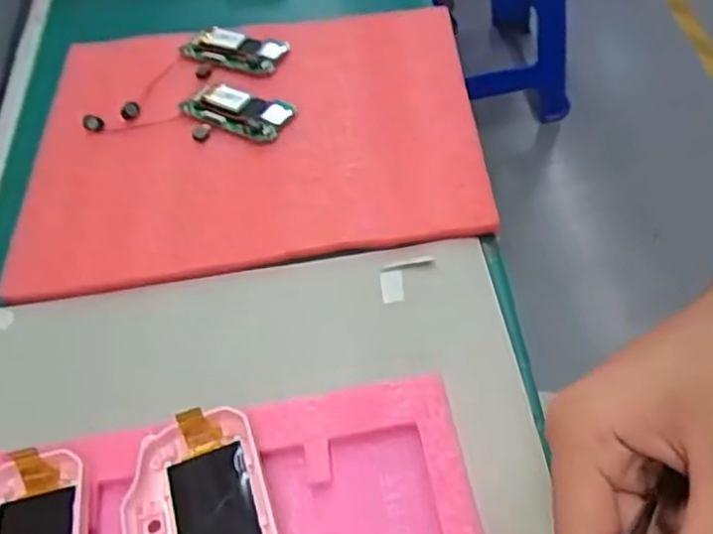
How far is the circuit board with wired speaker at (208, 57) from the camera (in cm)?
51.9
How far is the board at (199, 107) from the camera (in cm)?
49.4
